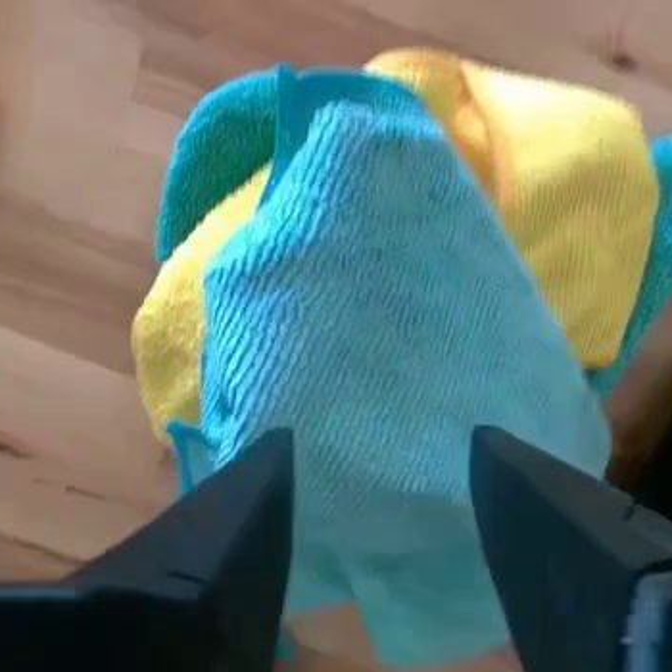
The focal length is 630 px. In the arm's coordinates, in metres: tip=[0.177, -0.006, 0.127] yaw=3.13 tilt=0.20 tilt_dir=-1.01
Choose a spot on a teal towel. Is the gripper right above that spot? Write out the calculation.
Teal towel: pixel (377, 329)
Where the gripper would land: (395, 387)
Error right in the picture ≈ -0.004 m
Error up in the picture ≈ 0.014 m
Picture right, in the arm's axes = (cos(yaw), sin(yaw)) = (cos(3.13), sin(3.13)) = (-1.000, 0.012)
Picture up, in the arm's axes = (-sin(yaw), cos(yaw)) = (-0.012, -1.000)
Move = error right × picture right + error up × picture up = -0.004 × (-1.000, 0.012) + 0.014 × (-0.012, -1.000) = (0.004, -0.014) m
Goal = tip + move = (0.177, -0.006) + (0.004, -0.014) = (0.181, -0.020) m
Length of the move = √(0.004² + (-0.014)²) = 0.015 m
Lined up (within 0.02 m)? 0.015 < 0.02, so yes
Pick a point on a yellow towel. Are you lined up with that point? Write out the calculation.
Yellow towel: pixel (550, 156)
Where the gripper would land: (395, 387)
Error right in the picture ≈ 0.044 m
Error up in the picture ≈ 0.060 m
Picture right, in the arm's axes = (cos(yaw), sin(yaw)) = (cos(3.13), sin(3.13)) = (-1.000, 0.012)
Picture up, in the arm's axes = (-sin(yaw), cos(yaw)) = (-0.012, -1.000)
Move = error right × picture right + error up × picture up = 0.044 × (-1.000, 0.012) + 0.060 × (-0.012, -1.000) = (-0.045, -0.059) m
Goal = tip + move = (0.177, -0.006) + (-0.045, -0.059) = (0.132, -0.065) m
Length of the move = √((-0.045)² + (-0.059)²) = 0.074 m
Lined up (within 0.02 m)? 0.074 ≥ 0.02, so no
